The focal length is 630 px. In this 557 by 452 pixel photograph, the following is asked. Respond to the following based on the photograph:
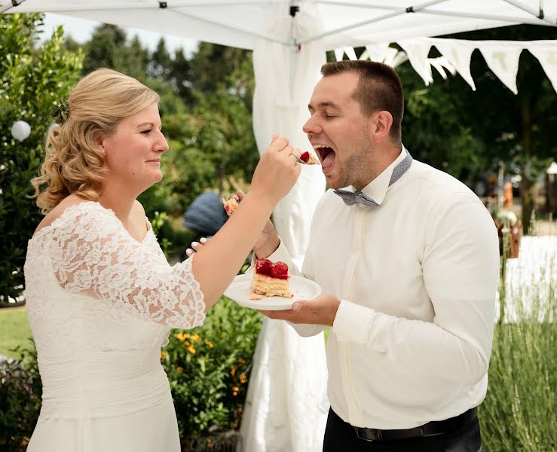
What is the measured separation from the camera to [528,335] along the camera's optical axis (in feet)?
12.4

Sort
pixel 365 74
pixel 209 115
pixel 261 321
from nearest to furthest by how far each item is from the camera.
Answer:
pixel 365 74 → pixel 261 321 → pixel 209 115

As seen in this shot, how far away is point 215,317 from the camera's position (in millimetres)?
5781

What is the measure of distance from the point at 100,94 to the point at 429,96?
34.4 feet

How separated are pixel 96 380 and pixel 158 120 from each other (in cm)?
94

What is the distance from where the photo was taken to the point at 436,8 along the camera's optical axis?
3891 millimetres

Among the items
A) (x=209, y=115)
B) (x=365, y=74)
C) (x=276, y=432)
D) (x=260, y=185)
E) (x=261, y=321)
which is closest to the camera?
(x=260, y=185)

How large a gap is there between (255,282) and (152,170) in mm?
554

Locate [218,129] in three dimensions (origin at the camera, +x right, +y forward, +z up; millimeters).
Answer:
(-1522, 16125, 2457)

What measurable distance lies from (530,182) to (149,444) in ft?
40.7

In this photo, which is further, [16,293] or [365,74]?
[16,293]

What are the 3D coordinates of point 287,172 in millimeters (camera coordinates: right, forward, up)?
(28, 1931, 163)

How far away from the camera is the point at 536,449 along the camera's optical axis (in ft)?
11.5

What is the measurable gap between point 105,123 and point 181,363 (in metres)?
3.12

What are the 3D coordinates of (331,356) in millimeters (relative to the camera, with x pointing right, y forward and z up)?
(205, 2445, -507)

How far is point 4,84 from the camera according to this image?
4.64 m

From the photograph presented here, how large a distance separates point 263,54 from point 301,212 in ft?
3.55

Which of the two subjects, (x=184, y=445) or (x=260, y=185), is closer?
(x=260, y=185)

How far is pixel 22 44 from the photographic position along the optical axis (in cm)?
479

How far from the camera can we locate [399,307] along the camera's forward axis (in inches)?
85.5

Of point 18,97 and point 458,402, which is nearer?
point 458,402

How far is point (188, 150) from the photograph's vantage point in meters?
16.6

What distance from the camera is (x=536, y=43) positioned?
3.68 meters
